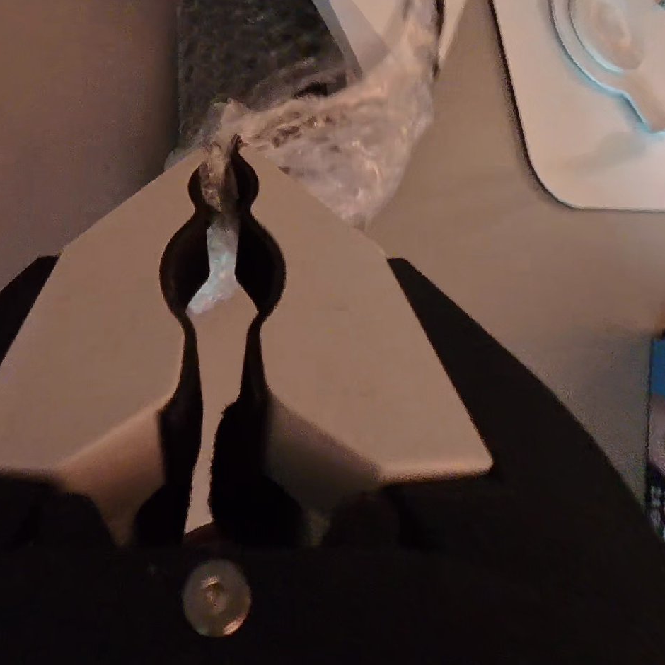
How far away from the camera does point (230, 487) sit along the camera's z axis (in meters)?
0.21

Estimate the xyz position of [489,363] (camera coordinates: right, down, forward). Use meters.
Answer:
(0.020, 0.003, 0.085)

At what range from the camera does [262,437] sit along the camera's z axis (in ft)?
0.27

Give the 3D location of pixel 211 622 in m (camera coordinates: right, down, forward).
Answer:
(-0.012, 0.025, 0.057)

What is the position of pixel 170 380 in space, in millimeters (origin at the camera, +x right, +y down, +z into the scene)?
(-21, 5, 74)

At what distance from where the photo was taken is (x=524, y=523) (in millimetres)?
70

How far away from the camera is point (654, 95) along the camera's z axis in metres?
0.38

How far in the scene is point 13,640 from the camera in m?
0.05

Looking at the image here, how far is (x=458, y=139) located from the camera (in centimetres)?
29.0

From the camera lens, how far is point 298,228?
100 millimetres

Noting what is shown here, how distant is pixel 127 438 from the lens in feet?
0.22

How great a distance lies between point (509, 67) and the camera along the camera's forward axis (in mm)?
316
